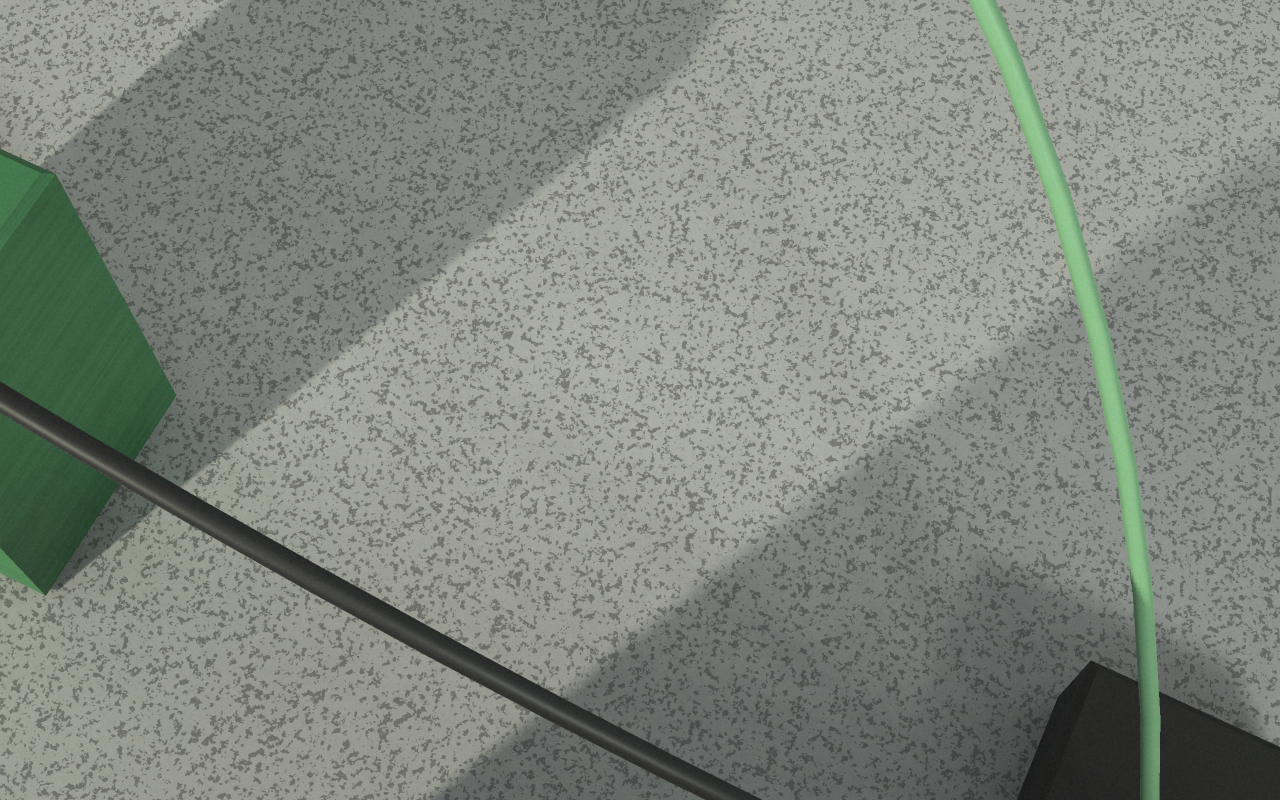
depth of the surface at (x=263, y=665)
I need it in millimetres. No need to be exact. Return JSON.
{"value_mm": 478}
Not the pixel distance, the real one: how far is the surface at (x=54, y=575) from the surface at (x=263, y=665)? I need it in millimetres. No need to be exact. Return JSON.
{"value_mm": 62}
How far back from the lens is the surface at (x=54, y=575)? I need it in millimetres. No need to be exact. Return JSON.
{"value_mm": 482}
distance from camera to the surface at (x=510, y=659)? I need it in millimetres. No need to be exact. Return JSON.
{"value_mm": 479}
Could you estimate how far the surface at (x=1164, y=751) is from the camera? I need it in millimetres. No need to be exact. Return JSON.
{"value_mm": 432}
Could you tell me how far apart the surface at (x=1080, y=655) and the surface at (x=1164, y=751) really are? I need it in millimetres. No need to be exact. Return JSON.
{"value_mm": 53}
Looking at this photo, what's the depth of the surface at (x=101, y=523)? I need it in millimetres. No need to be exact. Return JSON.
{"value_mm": 493}
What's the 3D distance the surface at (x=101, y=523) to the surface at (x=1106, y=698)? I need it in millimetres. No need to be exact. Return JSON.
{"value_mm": 269}
